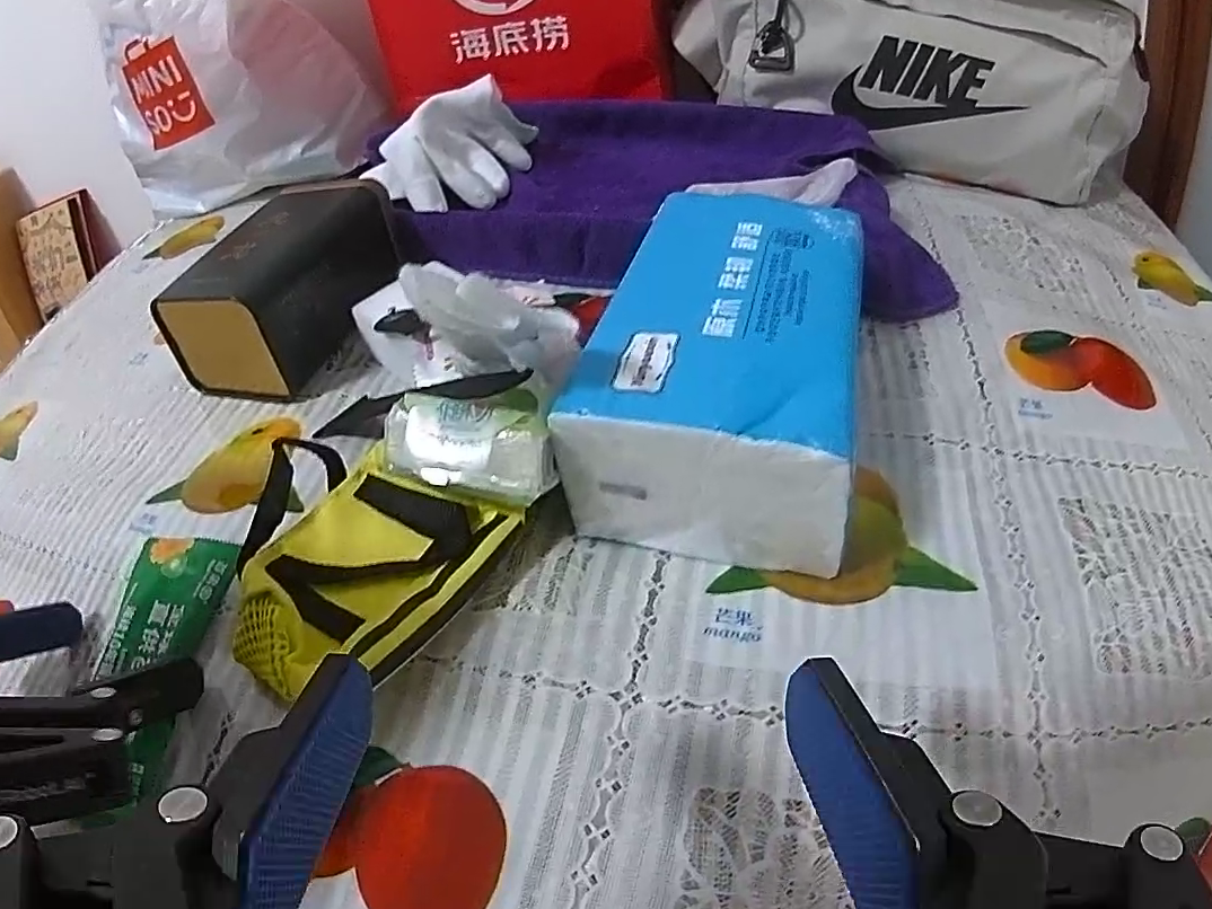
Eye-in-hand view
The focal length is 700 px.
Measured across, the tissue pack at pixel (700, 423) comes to 8.2cm.
